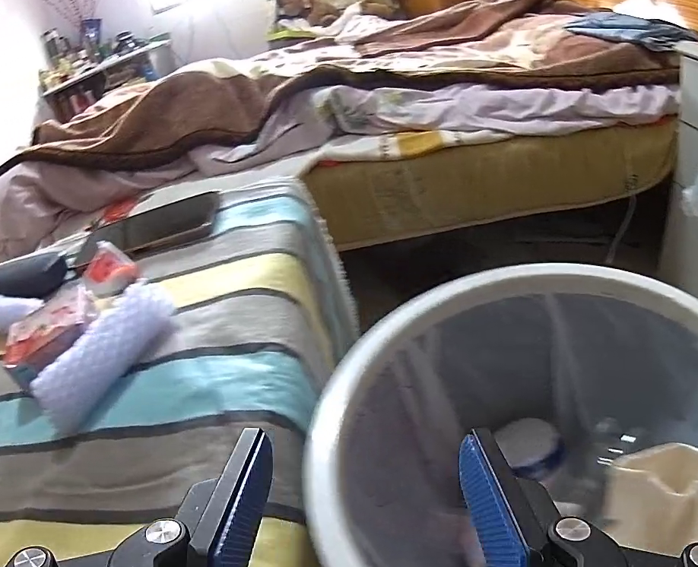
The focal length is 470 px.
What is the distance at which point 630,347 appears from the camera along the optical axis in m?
0.25

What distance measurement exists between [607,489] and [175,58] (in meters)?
3.08

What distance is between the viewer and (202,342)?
0.898ft

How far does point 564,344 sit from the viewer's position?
27.8 cm

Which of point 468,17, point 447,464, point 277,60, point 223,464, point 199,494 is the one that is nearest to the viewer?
point 199,494

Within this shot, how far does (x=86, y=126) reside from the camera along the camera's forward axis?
1.15 m

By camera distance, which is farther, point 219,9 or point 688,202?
point 219,9

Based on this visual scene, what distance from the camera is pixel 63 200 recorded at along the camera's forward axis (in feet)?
2.72

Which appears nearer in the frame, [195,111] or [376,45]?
[195,111]

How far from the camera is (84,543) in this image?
17.6 centimetres

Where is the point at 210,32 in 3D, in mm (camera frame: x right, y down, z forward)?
(-854, -1576, 2530)

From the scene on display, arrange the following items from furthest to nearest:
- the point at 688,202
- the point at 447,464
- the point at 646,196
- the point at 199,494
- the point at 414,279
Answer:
1. the point at 414,279
2. the point at 646,196
3. the point at 688,202
4. the point at 447,464
5. the point at 199,494

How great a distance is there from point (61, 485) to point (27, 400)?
10.1cm

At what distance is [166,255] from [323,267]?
0.471 feet

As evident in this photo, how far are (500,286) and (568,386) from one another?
0.299 feet

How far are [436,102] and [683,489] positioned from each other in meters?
0.83

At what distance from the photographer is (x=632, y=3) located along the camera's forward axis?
1.12 meters

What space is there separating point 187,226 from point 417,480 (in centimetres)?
29.6

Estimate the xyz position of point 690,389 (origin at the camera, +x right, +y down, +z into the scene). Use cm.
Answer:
(20.3, 5.8, 21.9)

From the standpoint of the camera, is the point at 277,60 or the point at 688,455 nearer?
the point at 688,455

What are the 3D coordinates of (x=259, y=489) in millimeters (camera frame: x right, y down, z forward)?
(-22, 49, 104)

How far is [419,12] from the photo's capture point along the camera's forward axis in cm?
222.7

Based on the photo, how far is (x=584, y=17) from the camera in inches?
37.64
